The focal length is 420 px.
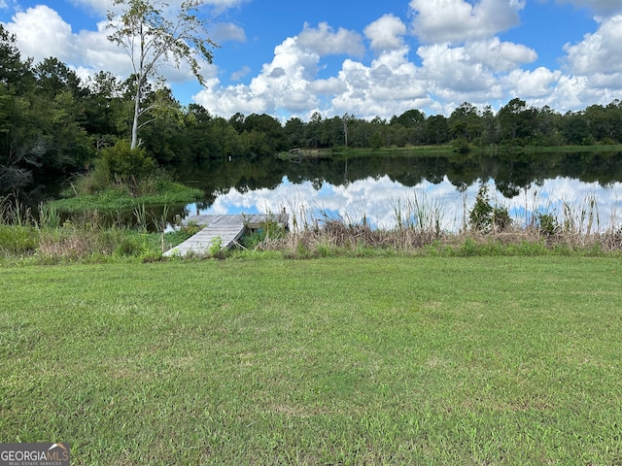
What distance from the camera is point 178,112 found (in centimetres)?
2161

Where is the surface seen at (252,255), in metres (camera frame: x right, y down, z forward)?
(-0.95, 0.37, 6.75)

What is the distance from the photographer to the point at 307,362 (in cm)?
288

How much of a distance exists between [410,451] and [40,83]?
43923mm

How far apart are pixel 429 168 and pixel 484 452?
114ft

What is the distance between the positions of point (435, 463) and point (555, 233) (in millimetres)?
7038

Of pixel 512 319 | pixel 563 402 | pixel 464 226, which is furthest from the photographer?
pixel 464 226

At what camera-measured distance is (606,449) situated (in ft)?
6.72

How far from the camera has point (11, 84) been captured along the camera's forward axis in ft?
85.9

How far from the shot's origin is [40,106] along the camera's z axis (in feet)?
88.1

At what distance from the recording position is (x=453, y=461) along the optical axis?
79.2 inches

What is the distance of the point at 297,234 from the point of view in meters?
7.89

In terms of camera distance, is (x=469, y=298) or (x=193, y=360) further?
(x=469, y=298)

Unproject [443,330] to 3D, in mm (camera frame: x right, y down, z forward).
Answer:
(1072, 789, 3385)

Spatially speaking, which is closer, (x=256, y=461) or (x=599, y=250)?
(x=256, y=461)

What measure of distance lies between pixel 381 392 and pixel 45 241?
7.14 meters

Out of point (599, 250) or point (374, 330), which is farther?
point (599, 250)

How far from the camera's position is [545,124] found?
7281 cm

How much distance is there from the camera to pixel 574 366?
109 inches

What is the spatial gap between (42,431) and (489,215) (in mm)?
8262

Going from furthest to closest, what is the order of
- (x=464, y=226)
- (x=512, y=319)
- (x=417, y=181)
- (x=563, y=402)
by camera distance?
(x=417, y=181)
(x=464, y=226)
(x=512, y=319)
(x=563, y=402)

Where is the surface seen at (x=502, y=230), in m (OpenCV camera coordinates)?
(3.68, -0.05, 8.02)

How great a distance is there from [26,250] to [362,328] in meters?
6.92
